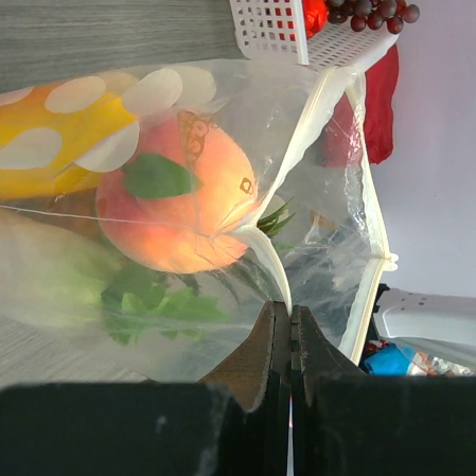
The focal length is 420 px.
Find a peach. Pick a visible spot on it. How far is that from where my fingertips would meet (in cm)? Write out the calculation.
Where the fingertips would meet: pixel (288, 307), depth ≈ 14.9 cm
Peach: pixel (173, 233), depth ≈ 16.7 cm
Ahead = object depth − fingertip depth = 16.7 − 14.9 = 1.8 cm
Right of the fingertips ≈ -4.7 cm
Down from the fingertips ≈ -2.7 cm
Total distance = √(ahead² + right² + down²) = √(1.8² + (-4.7)² + (-2.7)²) = 5.7 cm
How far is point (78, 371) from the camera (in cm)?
36.7
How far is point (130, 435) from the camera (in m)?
0.031
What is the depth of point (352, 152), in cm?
21.8
